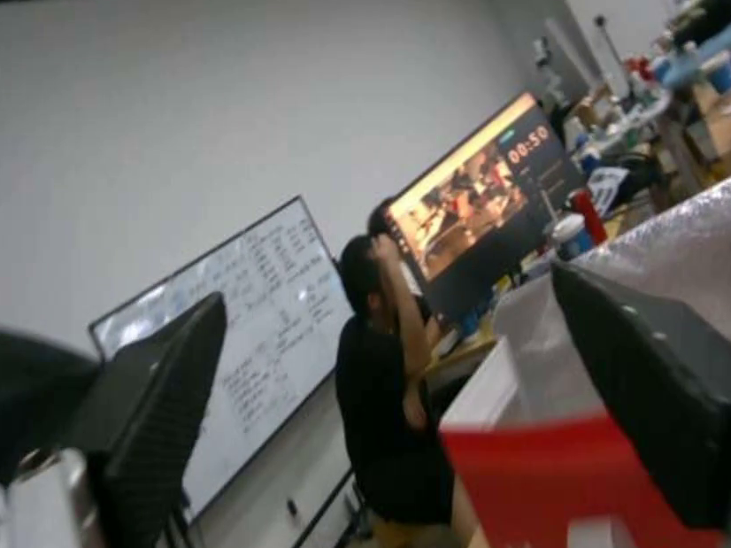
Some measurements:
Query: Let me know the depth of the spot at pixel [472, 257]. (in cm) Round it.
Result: 142 centimetres, roughly.
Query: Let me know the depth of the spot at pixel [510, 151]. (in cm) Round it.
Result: 147 centimetres, roughly.
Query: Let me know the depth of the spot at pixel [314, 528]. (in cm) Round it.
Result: 266 centimetres, roughly.
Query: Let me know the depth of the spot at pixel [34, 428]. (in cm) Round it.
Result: 90 centimetres, roughly.
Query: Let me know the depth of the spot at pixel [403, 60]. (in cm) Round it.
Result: 413 centimetres, roughly.
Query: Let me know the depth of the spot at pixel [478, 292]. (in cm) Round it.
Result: 141 centimetres, roughly.
